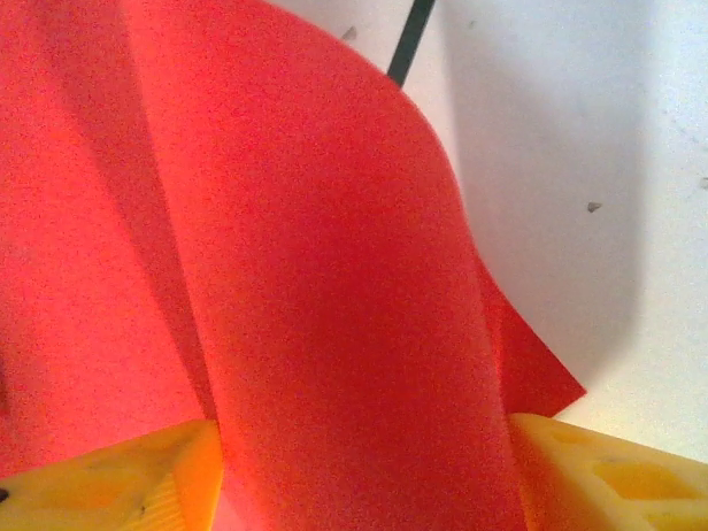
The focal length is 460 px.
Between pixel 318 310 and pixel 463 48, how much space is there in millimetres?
58

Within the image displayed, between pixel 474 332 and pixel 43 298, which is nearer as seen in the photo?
pixel 474 332

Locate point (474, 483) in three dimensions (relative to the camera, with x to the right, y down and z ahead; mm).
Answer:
(24, 44, 91)

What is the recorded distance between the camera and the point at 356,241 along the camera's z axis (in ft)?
0.301

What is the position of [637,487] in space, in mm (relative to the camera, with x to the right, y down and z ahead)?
(44, 35, 70)

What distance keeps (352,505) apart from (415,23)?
9.9 cm

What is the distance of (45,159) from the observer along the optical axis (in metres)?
0.106

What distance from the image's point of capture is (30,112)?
4.14 inches

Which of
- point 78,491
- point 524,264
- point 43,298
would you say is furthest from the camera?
point 43,298

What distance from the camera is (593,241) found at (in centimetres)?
8.7

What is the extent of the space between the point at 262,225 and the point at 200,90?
31 millimetres

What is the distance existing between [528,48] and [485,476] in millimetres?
84

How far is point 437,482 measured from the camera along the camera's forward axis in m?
0.092

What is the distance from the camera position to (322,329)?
9.4cm

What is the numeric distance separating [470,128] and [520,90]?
1.1 cm

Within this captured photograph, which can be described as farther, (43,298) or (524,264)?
(43,298)

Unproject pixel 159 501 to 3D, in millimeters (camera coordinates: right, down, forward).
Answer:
(-29, 35, 66)

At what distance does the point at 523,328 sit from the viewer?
0.090 meters

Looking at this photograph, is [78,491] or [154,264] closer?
[78,491]

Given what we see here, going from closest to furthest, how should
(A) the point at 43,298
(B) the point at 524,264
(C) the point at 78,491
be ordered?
(C) the point at 78,491 → (B) the point at 524,264 → (A) the point at 43,298

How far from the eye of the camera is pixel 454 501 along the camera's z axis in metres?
0.091

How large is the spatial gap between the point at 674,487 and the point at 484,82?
7.4 cm

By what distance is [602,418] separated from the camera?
90 millimetres
